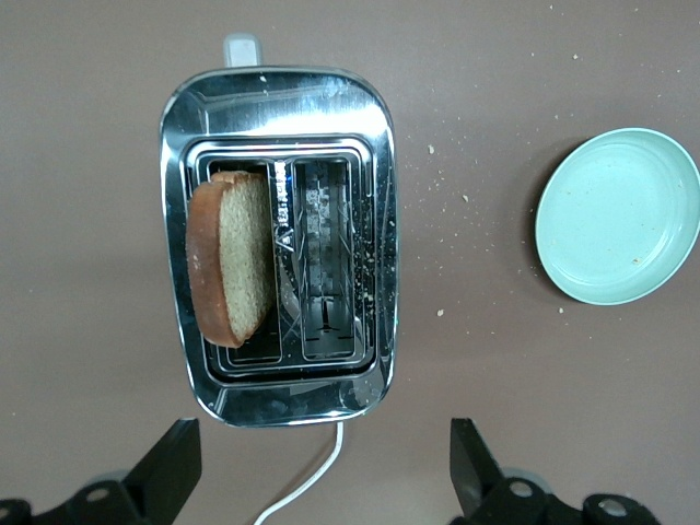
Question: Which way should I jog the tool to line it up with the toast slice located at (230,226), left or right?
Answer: left

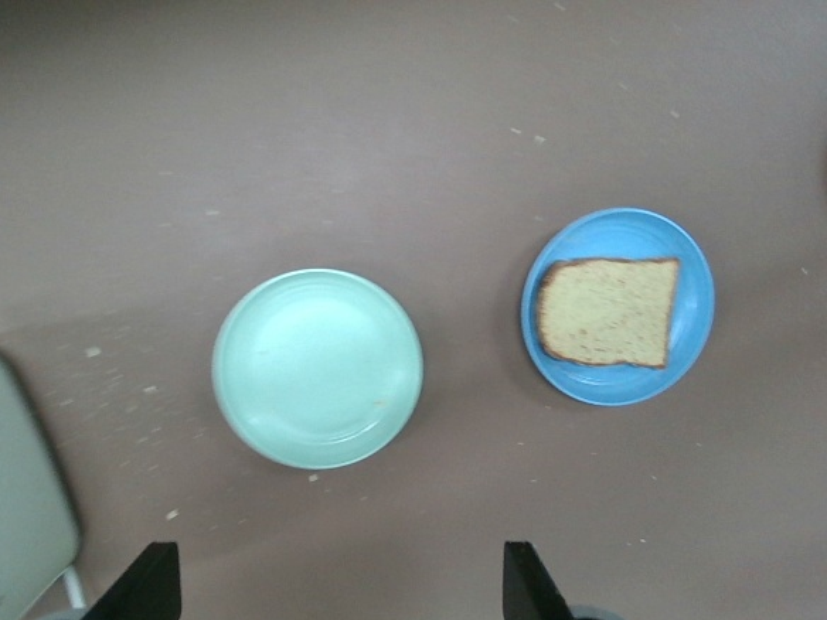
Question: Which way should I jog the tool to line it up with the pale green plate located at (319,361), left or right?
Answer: left

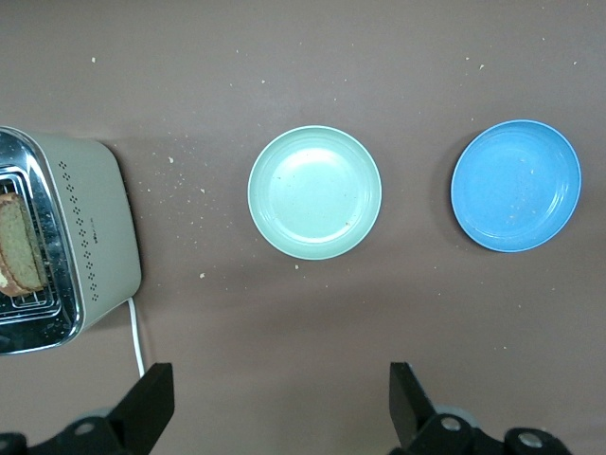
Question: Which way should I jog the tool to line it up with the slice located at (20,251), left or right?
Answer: left

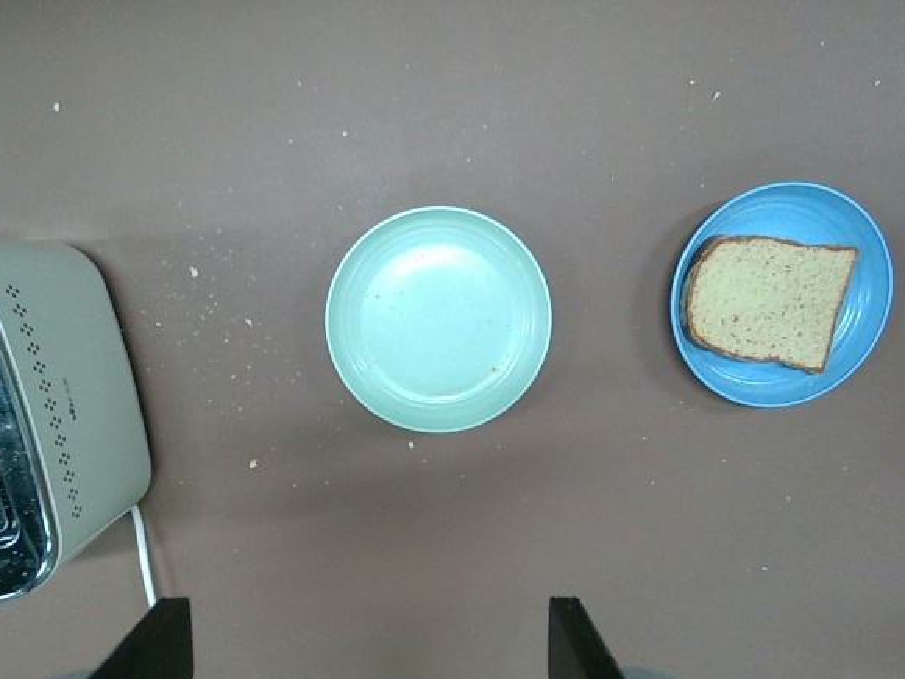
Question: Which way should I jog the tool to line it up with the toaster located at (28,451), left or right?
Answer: left

